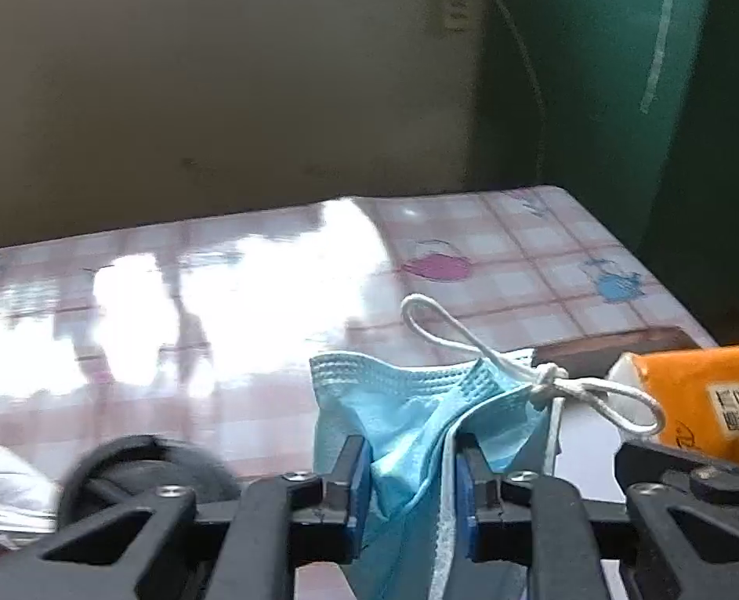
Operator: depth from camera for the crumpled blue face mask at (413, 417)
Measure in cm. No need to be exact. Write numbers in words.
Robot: Fifteen centimetres
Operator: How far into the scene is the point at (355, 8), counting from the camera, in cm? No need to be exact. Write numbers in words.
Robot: One hundred three centimetres
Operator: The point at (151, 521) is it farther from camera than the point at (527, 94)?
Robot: No
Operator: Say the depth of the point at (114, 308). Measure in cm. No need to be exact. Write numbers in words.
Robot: Forty-seven centimetres
